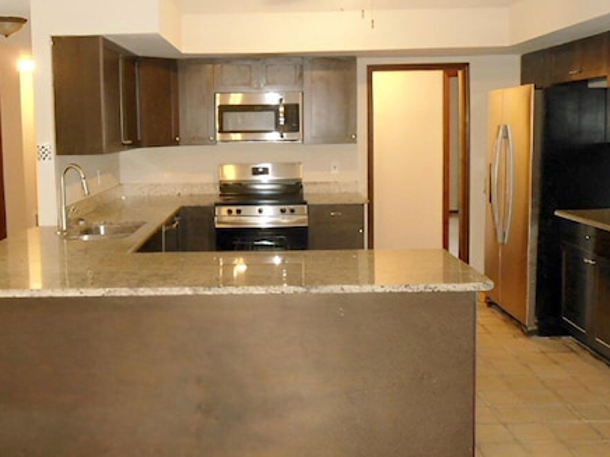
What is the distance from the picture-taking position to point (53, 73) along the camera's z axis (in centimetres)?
410

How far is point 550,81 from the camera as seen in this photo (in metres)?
5.60

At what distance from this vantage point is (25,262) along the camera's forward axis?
3.23 metres

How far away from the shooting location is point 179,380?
2809 mm

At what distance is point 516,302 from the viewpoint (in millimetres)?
5376

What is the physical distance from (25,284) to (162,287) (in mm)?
568

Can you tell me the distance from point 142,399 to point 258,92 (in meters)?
3.75

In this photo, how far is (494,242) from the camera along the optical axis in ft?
18.9

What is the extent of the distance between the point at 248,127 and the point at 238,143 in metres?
0.31

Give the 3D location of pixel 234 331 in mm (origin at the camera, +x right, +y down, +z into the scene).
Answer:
(-274, 399, 2787)

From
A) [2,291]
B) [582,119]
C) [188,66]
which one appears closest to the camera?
[2,291]

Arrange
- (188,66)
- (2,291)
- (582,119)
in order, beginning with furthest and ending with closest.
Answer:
(188,66), (582,119), (2,291)

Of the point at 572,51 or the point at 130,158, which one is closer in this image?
the point at 572,51

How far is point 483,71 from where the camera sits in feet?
20.8

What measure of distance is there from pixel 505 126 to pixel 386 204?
7.58 feet

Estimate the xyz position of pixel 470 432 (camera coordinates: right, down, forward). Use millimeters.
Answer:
(646, 798, 2886)

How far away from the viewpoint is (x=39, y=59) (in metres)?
4.08

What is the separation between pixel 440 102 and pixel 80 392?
5754mm

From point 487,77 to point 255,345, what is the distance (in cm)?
434

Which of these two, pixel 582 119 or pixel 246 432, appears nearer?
pixel 246 432

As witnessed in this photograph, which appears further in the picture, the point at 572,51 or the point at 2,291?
the point at 572,51

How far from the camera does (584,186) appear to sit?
16.7 ft

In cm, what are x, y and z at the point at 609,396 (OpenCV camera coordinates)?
(168, 93, 411)
